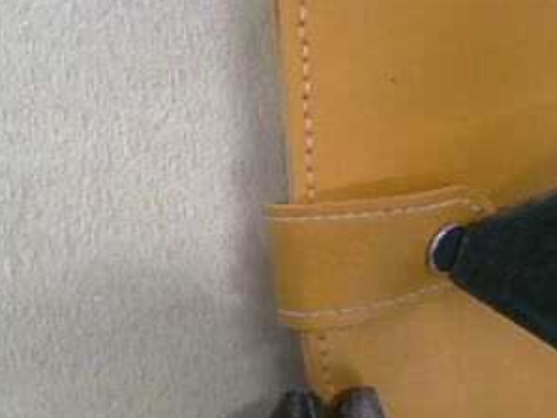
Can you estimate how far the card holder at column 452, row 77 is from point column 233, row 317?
approx. 5.9 cm
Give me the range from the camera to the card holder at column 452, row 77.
approx. 14.1 cm
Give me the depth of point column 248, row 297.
approx. 15.2 cm
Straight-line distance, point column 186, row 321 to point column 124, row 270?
approx. 1.5 cm
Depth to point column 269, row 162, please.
approx. 15.0 cm
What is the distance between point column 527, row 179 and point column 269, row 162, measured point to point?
approx. 4.9 cm
